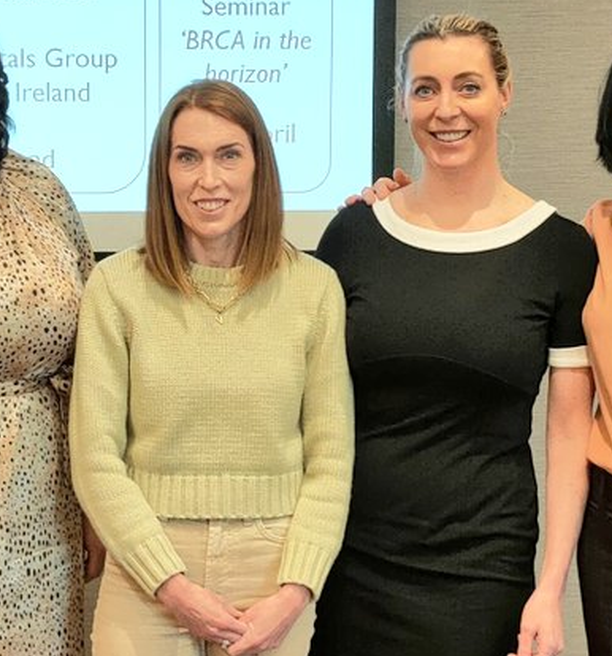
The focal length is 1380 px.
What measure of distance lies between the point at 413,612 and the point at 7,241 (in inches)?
30.1

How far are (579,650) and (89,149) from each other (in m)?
1.50

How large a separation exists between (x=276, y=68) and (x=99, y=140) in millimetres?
385

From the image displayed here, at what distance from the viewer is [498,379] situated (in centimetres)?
188

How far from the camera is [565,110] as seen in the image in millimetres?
2941

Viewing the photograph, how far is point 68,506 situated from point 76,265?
0.35 metres

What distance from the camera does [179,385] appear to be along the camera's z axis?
1.84m

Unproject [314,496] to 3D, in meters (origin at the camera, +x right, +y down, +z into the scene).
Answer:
(0.01, 0.23, 1.87)

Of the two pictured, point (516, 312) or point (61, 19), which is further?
point (61, 19)

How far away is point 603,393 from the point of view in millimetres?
1888

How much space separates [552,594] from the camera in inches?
75.4

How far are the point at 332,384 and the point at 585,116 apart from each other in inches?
51.2

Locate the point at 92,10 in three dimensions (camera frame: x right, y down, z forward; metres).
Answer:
(-0.42, -0.63, 2.73)

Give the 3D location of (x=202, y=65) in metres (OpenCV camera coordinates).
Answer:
(-0.21, -0.53, 2.78)

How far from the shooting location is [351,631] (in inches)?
76.6

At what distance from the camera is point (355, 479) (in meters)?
1.93

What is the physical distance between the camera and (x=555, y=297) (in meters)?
1.91

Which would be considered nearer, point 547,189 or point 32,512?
point 32,512

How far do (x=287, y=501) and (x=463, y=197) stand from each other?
0.48 m

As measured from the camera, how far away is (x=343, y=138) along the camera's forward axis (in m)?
2.84

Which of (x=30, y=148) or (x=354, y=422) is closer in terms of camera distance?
(x=354, y=422)
